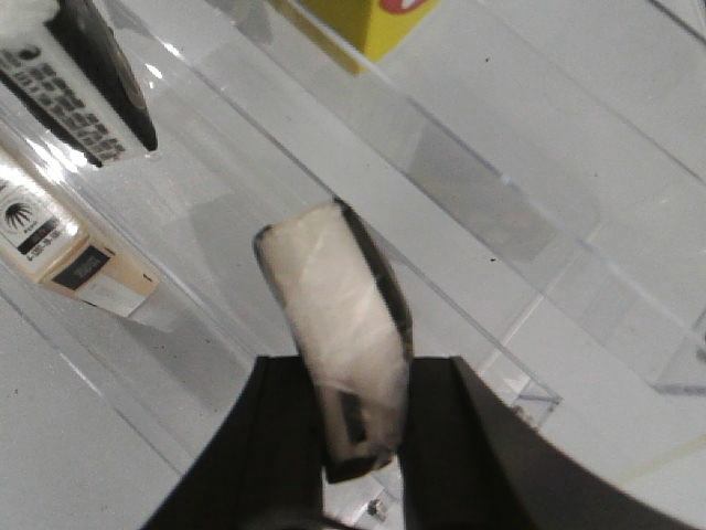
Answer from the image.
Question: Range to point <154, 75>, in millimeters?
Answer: 287 mm

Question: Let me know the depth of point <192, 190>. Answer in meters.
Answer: 0.27 m

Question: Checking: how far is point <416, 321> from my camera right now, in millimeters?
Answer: 268 mm

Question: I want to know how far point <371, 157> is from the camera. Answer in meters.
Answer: 0.29 m

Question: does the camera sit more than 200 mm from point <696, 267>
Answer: yes

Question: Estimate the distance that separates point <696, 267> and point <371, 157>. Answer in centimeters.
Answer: 18 cm

